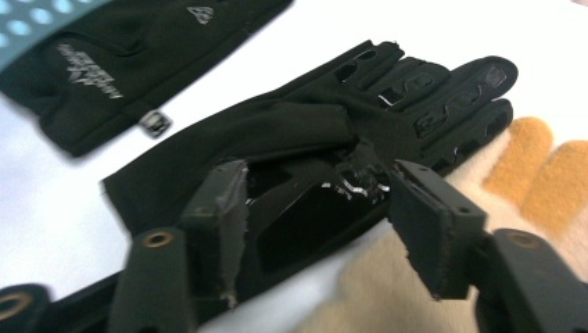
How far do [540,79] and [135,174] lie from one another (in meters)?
0.243

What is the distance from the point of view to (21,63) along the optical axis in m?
0.183

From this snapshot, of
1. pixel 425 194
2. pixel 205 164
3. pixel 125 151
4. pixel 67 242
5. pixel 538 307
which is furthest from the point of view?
pixel 125 151

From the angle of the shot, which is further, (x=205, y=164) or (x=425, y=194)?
(x=205, y=164)

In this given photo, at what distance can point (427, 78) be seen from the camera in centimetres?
15.1

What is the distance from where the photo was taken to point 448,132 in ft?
0.453

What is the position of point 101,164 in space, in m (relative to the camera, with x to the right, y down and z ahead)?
(-0.109, -0.001, 0.170)

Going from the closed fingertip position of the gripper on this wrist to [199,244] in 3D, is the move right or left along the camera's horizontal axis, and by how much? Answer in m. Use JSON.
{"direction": "left", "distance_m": 0.030}

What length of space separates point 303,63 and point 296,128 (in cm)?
9.0

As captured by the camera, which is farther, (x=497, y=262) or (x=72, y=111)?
(x=72, y=111)

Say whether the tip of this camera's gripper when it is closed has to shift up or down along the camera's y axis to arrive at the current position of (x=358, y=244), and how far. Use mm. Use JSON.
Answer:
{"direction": "down", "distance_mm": 30}

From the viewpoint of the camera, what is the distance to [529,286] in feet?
0.169

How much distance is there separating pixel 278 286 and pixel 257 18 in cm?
17.9

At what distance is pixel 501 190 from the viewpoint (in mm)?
132

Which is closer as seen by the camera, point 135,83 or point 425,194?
point 425,194

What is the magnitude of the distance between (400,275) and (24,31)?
0.265 metres

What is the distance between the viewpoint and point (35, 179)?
0.167 m

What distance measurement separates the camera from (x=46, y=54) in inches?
7.12

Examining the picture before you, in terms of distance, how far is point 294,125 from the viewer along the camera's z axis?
128 millimetres

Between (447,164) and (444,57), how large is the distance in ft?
0.337

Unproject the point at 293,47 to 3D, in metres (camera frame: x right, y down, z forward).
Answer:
(0.000, -0.081, 0.207)

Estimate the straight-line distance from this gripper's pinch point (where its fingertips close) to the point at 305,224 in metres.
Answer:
0.016

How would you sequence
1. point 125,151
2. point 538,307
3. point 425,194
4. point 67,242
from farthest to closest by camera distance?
1. point 125,151
2. point 67,242
3. point 425,194
4. point 538,307

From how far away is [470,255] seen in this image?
0.066 m

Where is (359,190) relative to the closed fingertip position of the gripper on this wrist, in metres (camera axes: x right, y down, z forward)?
(0.016, 0.003, 0.001)

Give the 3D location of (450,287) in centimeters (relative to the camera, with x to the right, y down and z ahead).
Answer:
(3.6, 2.8, 7.0)

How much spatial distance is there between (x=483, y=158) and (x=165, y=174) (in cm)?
15.1
